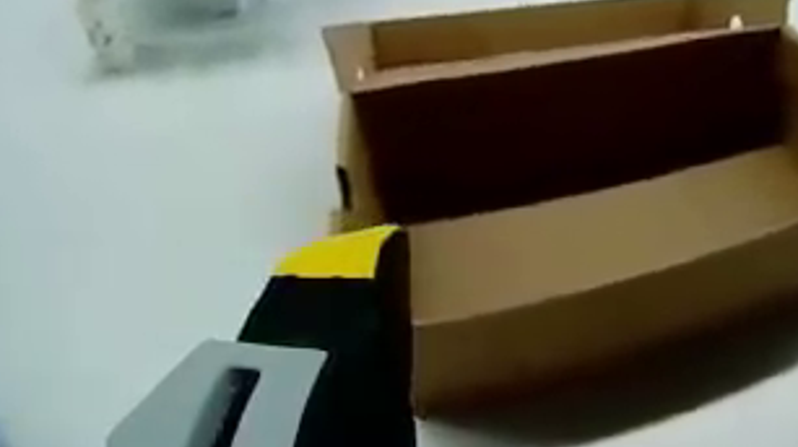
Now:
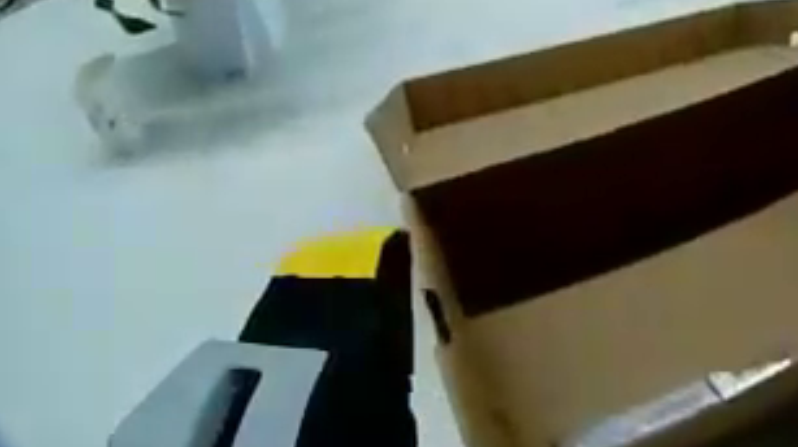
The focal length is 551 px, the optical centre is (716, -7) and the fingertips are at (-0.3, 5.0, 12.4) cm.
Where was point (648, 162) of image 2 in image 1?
[572, 106]
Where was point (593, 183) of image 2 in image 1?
[518, 113]
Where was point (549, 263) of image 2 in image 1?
[477, 188]
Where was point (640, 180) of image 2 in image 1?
[562, 119]
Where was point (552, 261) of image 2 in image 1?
[479, 186]
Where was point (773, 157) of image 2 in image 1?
[694, 121]
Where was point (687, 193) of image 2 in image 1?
[607, 141]
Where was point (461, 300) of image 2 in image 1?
[383, 203]
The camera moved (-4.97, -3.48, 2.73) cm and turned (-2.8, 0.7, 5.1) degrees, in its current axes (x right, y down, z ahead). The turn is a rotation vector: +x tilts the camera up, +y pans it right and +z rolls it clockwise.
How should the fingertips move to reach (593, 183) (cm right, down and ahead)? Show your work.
In image 1: (518, 113)
Lens distortion: small
With the camera's turn undone = (518, 113) rotated by (2.8, -0.7, -5.1) degrees = (523, 103)
Shift in y = 103 - 183 = -80 px
Pixels from centre = 103 - (-7) = 110 px
Depth = (focal length * move down - pixels from centre * move ahead) / shift = (551 * (-3.48) - 110 * 2.73) / (-80) = (-1917.48 - 300.3) / (-80) = -2217.78 / (-80) = 27.7 cm
Right of the camera ≈ -6.6 cm
Down from the camera ≈ 10.2 cm
Offset = (right, down, depth) - fingertips = (-6.6, 10.2, 27.7) - (-0.3, 5.0, 12.4) = (-6.3, 5.2, 15.3) cm
Is that point where the fingertips would close? no
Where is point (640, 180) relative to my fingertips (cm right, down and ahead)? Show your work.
In image 1: (562, 119)
Lens distortion: small
With the camera's turn undone = (562, 119) rotated by (2.8, -0.7, -5.1) degrees = (567, 105)
Shift in y = 105 - 180 = -75 px
Pixels from centre = 105 - (-7) = 112 px
Depth = (focal length * move down - pixels from centre * move ahead) / shift = (551 * (-3.48) - 112 * 2.73) / (-75) = (-1917.48 - 305.76) / (-75) = -2223.24 / (-75) = 29.6 cm
Right of the camera ≈ -4.3 cm
Down from the camera ≈ 10.6 cm
Offset = (right, down, depth) - fingertips = (-4.3, 10.6, 29.6) - (-0.3, 5.0, 12.4) = (-4.0, 5.6, 17.2) cm
Is that point where the fingertips would close? no
